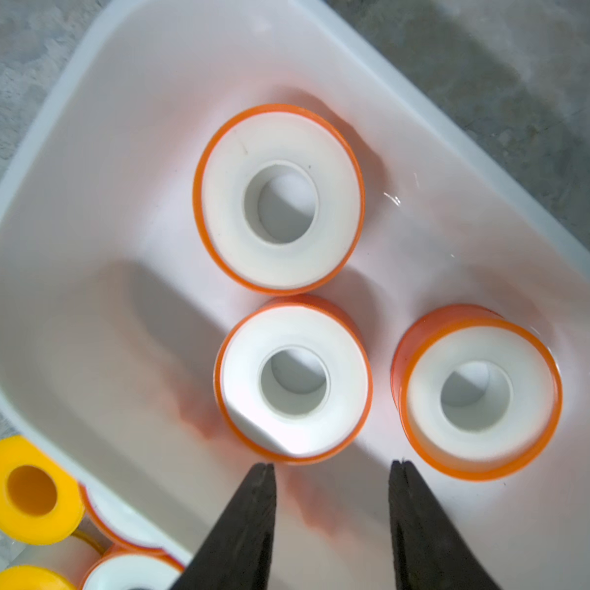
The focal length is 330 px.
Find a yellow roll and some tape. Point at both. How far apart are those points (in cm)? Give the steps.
Yellow roll: pixel (29, 494), depth ≈ 17.5 cm
Tape: pixel (474, 373), depth ≈ 16.2 cm
Difference in the image plane ≈ 23.8 cm
Depth difference = 17.5 − 16.2 = 1.3 cm
Total distance = √(difference in the image plane² + depth difference²) = √(23.8² + 1.3²) = 23.8 cm
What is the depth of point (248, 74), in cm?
13.9
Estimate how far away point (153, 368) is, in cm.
16.7
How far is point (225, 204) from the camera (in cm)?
13.8
